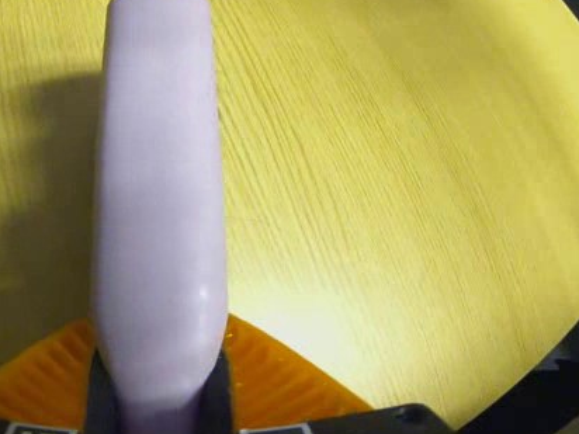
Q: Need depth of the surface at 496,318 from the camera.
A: It's roughly 25.7 cm from the lens.
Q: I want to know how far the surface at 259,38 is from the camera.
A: Depth: 23.5 cm.
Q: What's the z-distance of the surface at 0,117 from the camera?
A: I'd estimate 16.5 cm.
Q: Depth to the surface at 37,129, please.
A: I'd say 17.3 cm.
